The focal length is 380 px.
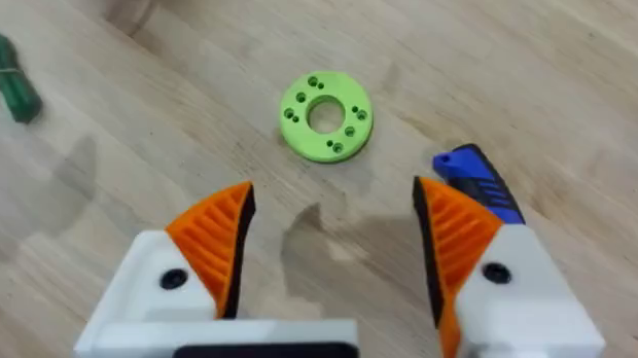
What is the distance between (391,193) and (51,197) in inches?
13.62

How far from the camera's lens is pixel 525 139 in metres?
0.360

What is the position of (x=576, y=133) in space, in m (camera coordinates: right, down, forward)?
(0.247, -0.044, 0.356)

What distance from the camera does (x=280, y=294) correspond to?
1.175ft

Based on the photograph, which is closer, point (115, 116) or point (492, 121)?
point (492, 121)

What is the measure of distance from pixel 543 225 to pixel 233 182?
0.299 meters

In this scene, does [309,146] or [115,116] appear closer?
[309,146]

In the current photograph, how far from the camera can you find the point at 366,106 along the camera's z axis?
0.357m

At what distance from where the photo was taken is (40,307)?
376mm

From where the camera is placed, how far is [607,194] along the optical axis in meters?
0.346

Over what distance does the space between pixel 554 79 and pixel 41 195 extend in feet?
1.741

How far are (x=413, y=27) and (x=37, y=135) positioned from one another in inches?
16.16

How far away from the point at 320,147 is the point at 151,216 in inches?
7.22

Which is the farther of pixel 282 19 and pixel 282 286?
pixel 282 19

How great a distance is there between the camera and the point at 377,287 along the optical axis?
0.352 metres

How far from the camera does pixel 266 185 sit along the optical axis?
1.228 ft

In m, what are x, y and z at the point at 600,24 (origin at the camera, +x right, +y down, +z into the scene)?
(0.281, -0.155, 0.369)

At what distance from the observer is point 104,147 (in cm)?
39.4

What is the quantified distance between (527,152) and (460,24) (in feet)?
0.481

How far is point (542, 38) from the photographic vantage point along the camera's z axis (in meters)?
0.372

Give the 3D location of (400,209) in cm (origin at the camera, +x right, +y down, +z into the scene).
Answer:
(7.9, 2.9, 36.0)
